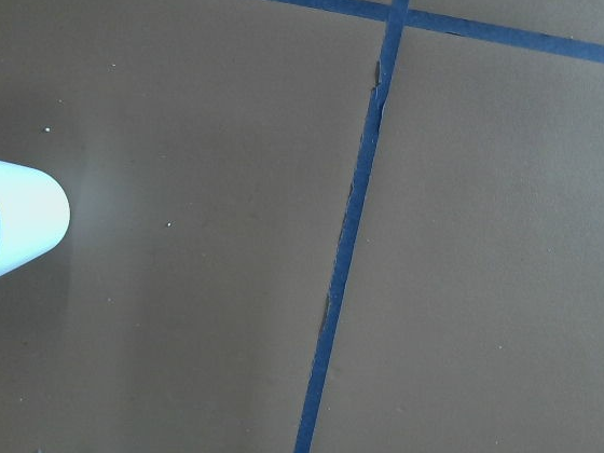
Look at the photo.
* **distance point (95,354) to point (409,315) (inches):** 8.3
* **point (246,233) range from camera (inches):** 12.7
* **sensor-to-point (535,192) distance (inches):** 12.0
* **d(point (218,117), point (11,92)) (inches):** 5.4
* **sensor-to-point (95,354) distance (inches):** 13.4
* **camera range to point (11,92) (inches):** 12.7
* **depth reading for point (218,117) (inches):** 12.4
